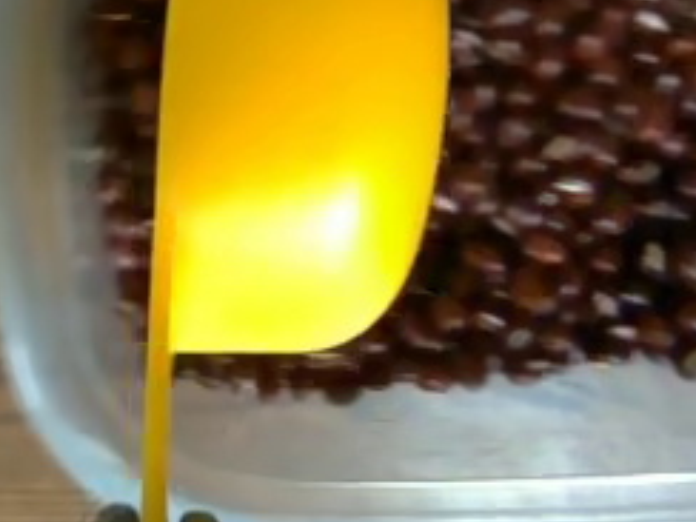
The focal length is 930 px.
shallower of the yellow scoop at (303,89) and the beans at (660,104) - the yellow scoop
the spot at (460,35) to the spot at (95,104) dist - 5.7 cm
the spot at (460,35) camera depth - 14.8 cm
depth to the spot at (121,58) - 13.3 cm
depth diff the spot at (41,446) - the spot at (383,75) - 10.3 cm
the spot at (392,492) farther than the spot at (503,335) by - 5.6 cm
the spot at (95,104) observed depth - 13.4 cm
real distance the beans at (660,104) to the yellow scoop at (303,89) - 8.0 cm
